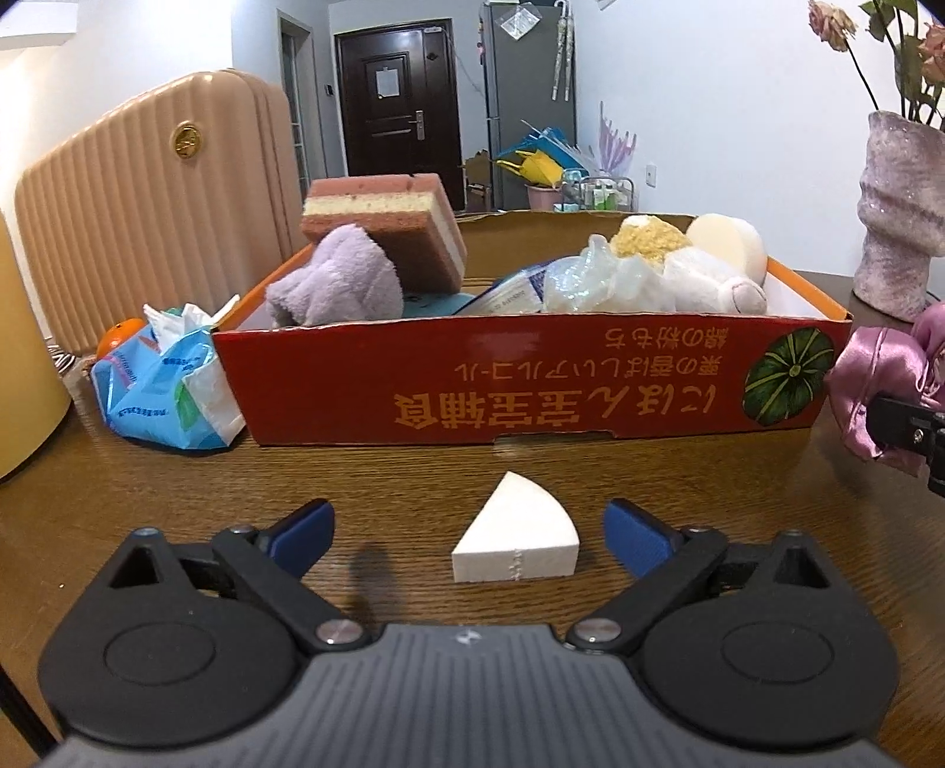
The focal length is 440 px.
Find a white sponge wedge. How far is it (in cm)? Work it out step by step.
Location: (523, 534)
Opposite edges: (467, 528), (573, 523)
Span in the image = √((573 − 467)² + (528 − 523)²) = 106 px
Actual span ≈ 3.7 cm
Depth = focal length × actual span ÷ span in the image = 440 × 3.7 ÷ 106 = 15.4 cm
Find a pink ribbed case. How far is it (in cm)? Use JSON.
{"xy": [123, 222], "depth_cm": 26.6}
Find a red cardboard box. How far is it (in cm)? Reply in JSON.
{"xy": [441, 380], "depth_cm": 18.9}
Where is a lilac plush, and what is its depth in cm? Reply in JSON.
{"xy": [349, 281], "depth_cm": 18.1}
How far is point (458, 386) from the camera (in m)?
0.191
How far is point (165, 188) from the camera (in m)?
0.259
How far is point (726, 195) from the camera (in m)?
1.009
